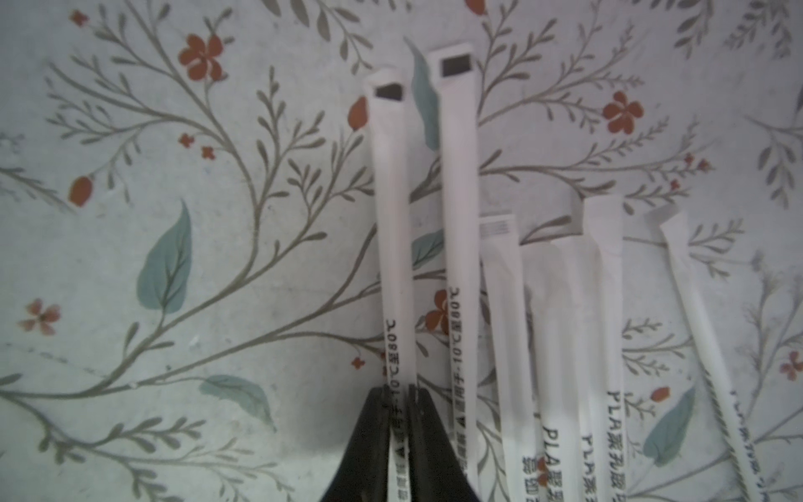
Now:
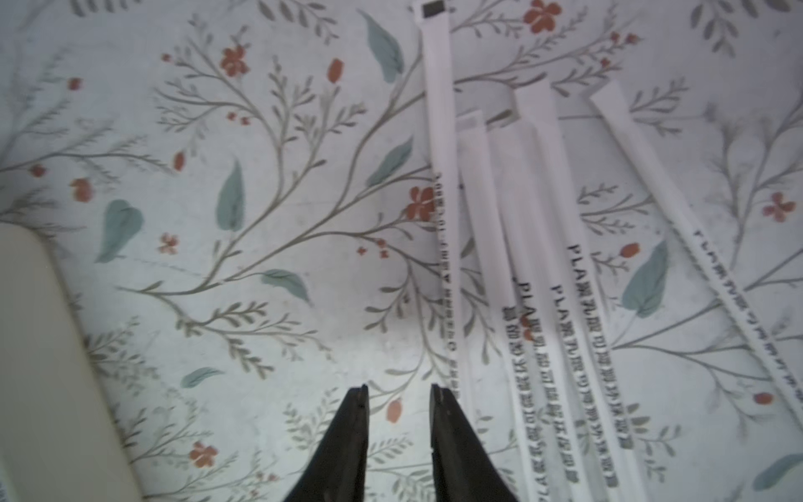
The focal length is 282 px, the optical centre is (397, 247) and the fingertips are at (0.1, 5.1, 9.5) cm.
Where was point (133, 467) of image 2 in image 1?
out of view
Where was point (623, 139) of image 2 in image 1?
[681, 277]
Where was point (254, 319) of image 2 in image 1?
[180, 443]
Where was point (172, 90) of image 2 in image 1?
[83, 75]
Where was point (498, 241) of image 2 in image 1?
[524, 376]
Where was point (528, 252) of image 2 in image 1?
[561, 394]
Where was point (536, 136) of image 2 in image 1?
[598, 260]
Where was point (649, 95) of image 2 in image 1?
[708, 230]
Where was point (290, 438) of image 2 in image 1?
out of view
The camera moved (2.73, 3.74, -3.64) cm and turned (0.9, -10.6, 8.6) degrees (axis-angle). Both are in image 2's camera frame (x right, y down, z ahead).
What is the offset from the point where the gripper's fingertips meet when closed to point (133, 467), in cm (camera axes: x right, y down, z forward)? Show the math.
Same point in image 1: out of view, so can't triangulate
Depth by eye ≈ 14.9 cm
Right of the camera ≈ -14.0 cm
Down from the camera ≈ 10.9 cm
From the fingertips = (right, down, depth) − fingertips = (-14.0, 10.9, 14.9) − (0.1, 5.1, 9.5) = (-14.1, 5.8, 5.4) cm
Between the fingers? no
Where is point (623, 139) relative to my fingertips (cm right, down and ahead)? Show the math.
Same point in image 1: (681, 277)
Lens distortion: small
Without the rotation = (681, 277) rotated by (-0.9, 10.6, -8.6) degrees = (814, 231)
Parallax in x = 814 − 623 = 191 px
Pixels from centre = 814 − 397 = 417 px
Depth = (focal length × move right − pixels from centre × move ahead) ÷ parallax = (282 × 2.73 − 417 × (-3.64)) ÷ 191 = (769.86 − (-1517.88)) ÷ 191 = 2287.74 ÷ 191 = 12.0 cm
Right of the camera ≈ 9.7 cm
Down from the camera ≈ -4.3 cm
From the fingertips = (right, down, depth) − fingertips = (9.7, -4.3, 12.0) − (0.1, 5.1, 9.5) = (9.6, -9.4, 2.5) cm
Between the fingers? no
